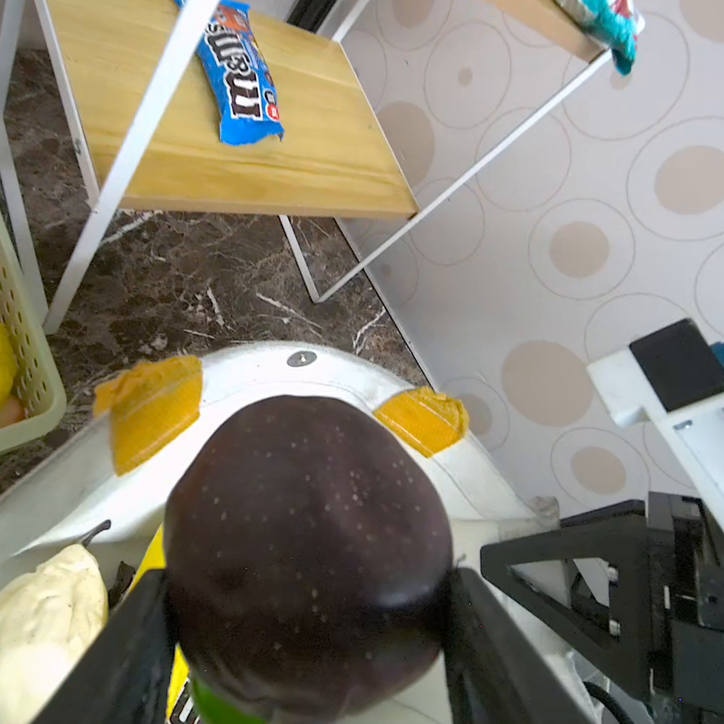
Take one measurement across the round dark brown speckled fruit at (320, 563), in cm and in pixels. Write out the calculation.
True size ≈ 5.0 cm
Edges: (167, 563), (450, 563)
Size in the image = 450 - 167 = 283 px
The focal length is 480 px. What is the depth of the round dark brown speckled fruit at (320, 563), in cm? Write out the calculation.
Depth = focal length × true size / size in the image = 480 × 5.0 / 283 = 8.5 cm
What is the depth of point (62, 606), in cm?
25.7
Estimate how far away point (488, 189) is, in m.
0.58
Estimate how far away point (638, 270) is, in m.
0.50
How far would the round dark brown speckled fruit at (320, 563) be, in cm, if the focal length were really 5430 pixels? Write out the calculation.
Depth = focal length × true size / size in the image = 5430 × 5.0 / 283 = 95.9 cm
